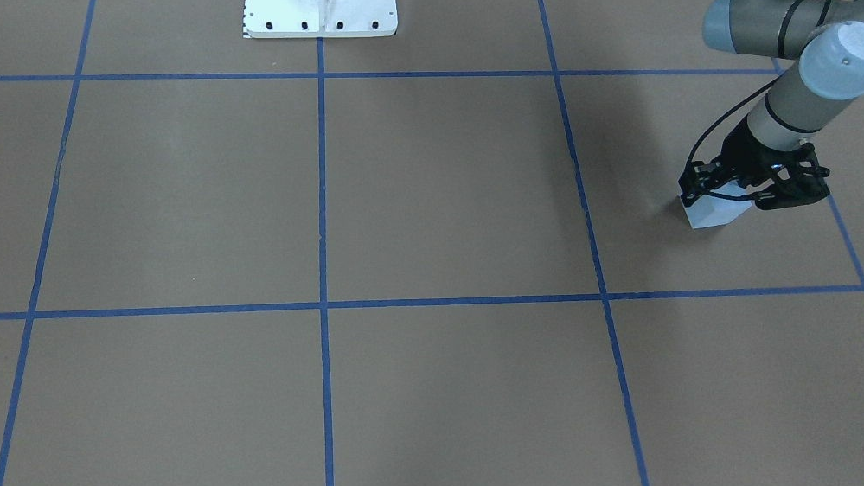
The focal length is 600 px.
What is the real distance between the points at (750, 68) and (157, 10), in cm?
104.3
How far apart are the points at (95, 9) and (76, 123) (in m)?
0.230
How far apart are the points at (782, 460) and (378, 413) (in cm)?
53.0
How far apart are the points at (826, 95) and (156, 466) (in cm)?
88.7
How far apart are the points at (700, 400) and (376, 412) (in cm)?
43.9
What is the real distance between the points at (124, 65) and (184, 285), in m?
0.405
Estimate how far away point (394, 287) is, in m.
0.850
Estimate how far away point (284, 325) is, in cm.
81.9
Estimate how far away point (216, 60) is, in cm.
100.6
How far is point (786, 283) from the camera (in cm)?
88.4
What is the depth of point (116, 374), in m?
0.784
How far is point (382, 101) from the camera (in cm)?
98.0
